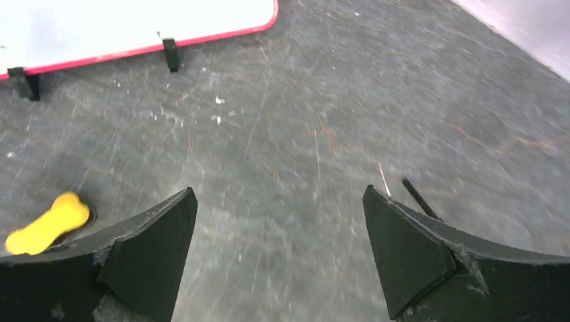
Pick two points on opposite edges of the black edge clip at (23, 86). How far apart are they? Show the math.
Physical size ≈ 2.9 cm
Opposite edges: (22, 68), (24, 97)
Size in the image = √((24 - 22)² + (97 - 68)²) = 29 px
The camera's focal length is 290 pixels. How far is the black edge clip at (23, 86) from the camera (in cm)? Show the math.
Depth = focal length × physical size / size in the image = 290 × 2.9 / 29 = 29.0 cm
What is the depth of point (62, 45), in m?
0.302
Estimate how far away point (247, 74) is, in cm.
36.3
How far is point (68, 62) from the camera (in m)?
0.309
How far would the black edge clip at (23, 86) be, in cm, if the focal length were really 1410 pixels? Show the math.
Depth = focal length × physical size / size in the image = 1410 × 2.9 / 29 = 141.0 cm
